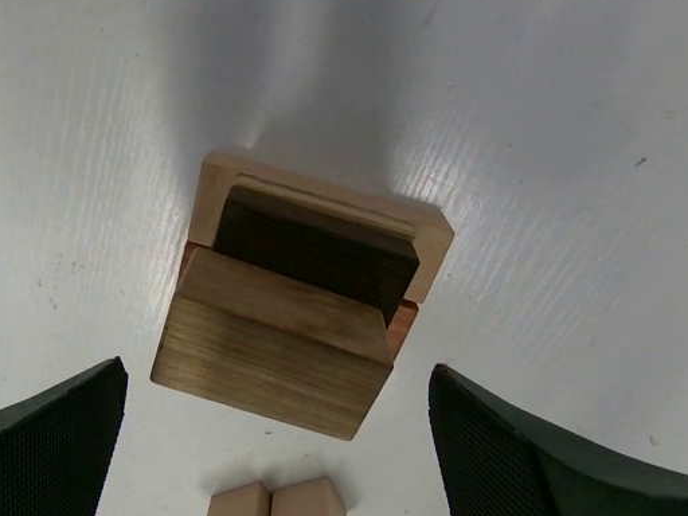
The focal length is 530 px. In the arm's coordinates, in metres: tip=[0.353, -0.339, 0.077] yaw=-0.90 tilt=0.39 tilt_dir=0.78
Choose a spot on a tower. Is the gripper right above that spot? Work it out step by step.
Tower: at (317, 250)
Spot straight below the gripper: (273, 369)
Error right in the picture ≈ 0.012 m
Error up in the picture ≈ 0.029 m
Picture right, in the arm's axes = (cos(yaw), sin(yaw)) = (cos(-0.90), sin(-0.90)) = (0.622, -0.783)
Picture up, in the arm's axes = (-sin(yaw), cos(yaw)) = (0.783, 0.622)
Move = error right · picture right + error up · picture up = 0.012 · (0.622, -0.783) + 0.029 · (0.783, 0.622) = (0.030, 0.009) m
New position = tip + move = (0.353, -0.339) + (0.030, 0.009) = (0.383, -0.330) m
Distance to move = √(0.030² + 0.009²) = 0.031 m
Lined up (within 0.02 m)? 0.031 ≥ 0.02, so no
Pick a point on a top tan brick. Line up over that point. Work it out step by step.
Top tan brick: at (270, 355)
Spot straight below the gripper: (273, 369)
Error right in the picture ≈ 0.001 m
Error up in the picture ≈ 0.014 m
Picture right, in the arm's axes = (cos(yaw), sin(yaw)) = (cos(-0.90), sin(-0.90)) = (0.622, -0.783)
Picture up, in the arm's axes = (-sin(yaw), cos(yaw)) = (0.783, 0.622)
Move = error right · picture right + error up · picture up = 0.001 · (0.622, -0.783) + 0.014 · (0.783, 0.622) = (0.012, 0.008) m
New position = tip + move = (0.353, -0.339) + (0.012, 0.008) = (0.365, -0.331) m
Distance to move = √(0.012² + 0.008²) = 0.014 m
Already lined up (within 0.02 m)? 0.014 < 0.02, so yes
